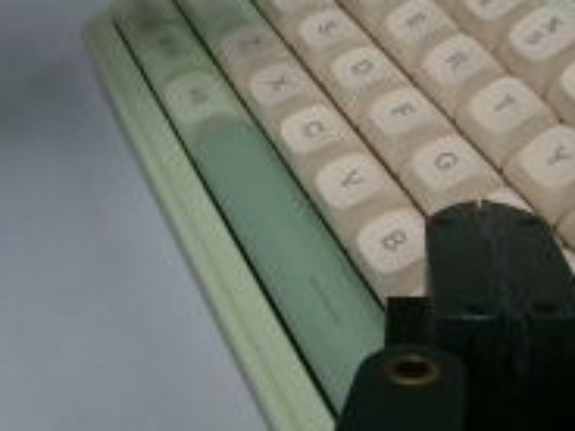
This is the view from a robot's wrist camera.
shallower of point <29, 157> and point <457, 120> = point <457, 120>
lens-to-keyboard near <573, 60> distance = 0.144 meters
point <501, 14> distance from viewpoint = 0.157 meters
